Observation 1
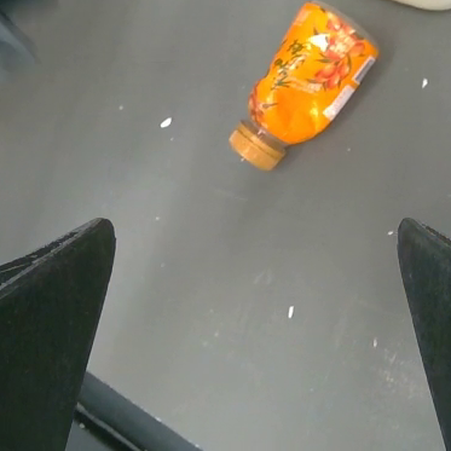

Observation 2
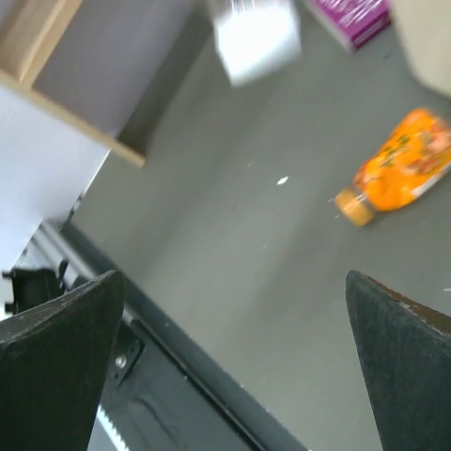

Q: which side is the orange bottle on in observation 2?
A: right
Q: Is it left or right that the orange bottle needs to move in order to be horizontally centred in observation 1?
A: left
